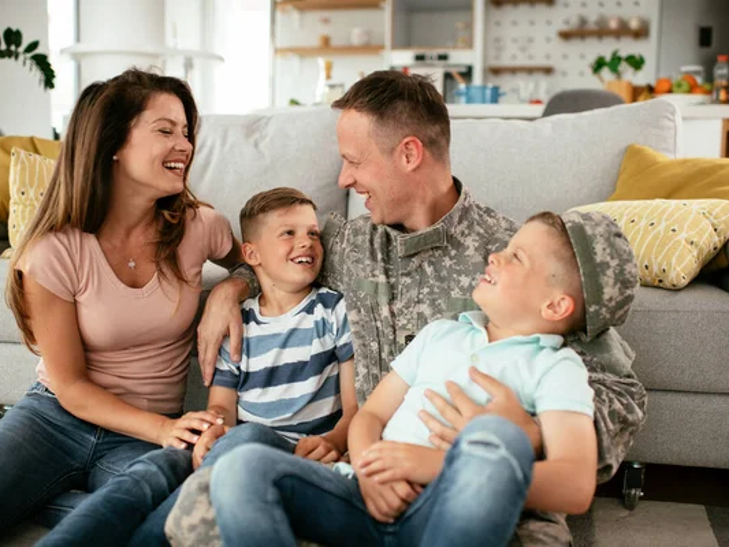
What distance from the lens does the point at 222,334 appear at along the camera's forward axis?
166 cm

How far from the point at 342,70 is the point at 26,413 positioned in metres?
6.95

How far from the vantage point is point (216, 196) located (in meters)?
2.57

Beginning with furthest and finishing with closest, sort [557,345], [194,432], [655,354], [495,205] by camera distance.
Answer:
[495,205]
[655,354]
[194,432]
[557,345]

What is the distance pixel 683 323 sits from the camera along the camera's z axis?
6.07ft

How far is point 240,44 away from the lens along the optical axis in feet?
27.5

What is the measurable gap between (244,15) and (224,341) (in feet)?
23.9

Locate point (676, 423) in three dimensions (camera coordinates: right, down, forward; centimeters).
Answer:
(74, 36, 189)

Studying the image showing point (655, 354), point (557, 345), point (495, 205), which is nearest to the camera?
point (557, 345)

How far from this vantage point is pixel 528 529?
1133 millimetres

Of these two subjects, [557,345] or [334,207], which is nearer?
[557,345]

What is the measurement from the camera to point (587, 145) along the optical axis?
2.46 metres

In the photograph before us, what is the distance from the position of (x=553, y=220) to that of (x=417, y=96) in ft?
1.59

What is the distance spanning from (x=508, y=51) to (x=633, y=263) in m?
6.80

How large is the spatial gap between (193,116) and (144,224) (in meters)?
0.27

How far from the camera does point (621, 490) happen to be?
2.00 metres

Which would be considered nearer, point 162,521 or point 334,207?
point 162,521

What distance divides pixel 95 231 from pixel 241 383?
1.44 feet

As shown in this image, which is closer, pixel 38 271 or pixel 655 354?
pixel 38 271

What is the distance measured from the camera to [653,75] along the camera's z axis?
7258mm

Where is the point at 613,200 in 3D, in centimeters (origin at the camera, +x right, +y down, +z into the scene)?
(73, -21, 233)

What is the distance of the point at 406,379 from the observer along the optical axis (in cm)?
132

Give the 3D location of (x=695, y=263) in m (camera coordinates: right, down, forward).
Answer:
(0.81, -0.03, 1.93)
